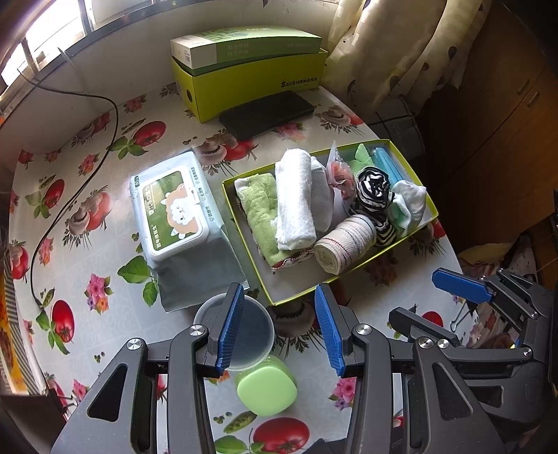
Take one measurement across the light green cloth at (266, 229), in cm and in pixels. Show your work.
Real size ≈ 10.3 cm
Endpoints: (253, 175), (275, 265)
Size in the image = sqrt((275 - 253)^2 + (265 - 175)^2) = 93 px
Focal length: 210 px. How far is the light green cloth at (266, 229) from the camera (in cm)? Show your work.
Distance from the camera = focal length * real size / size in the image = 210 * 10.3 / 93 = 23.3 cm
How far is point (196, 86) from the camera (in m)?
0.250
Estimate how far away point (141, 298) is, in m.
0.218
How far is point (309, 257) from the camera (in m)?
0.252
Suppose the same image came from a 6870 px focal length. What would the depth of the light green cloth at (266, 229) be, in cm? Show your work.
Distance from the camera = focal length * real size / size in the image = 6870 * 10.3 / 93 = 760.9 cm
